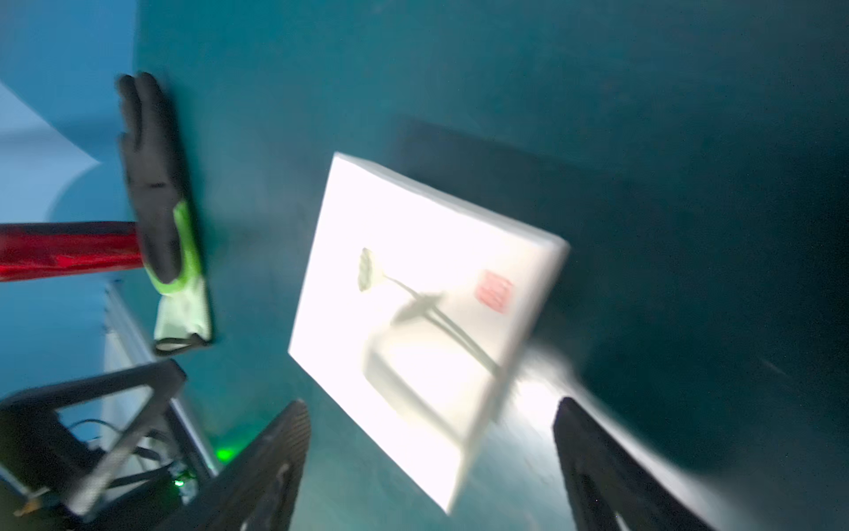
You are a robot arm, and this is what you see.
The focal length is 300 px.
<question>If the black glove seen at (152, 184) slid straight toward the gripper, which way would it move across this image, left or right?
A. left
B. right</question>
<answer>B</answer>
<question>If you had to nudge the black glove seen at (152, 184) out of the gripper's reach, which direction, right or left, in the camera frame would you nudge it?
A. left
B. right</question>
<answer>A</answer>
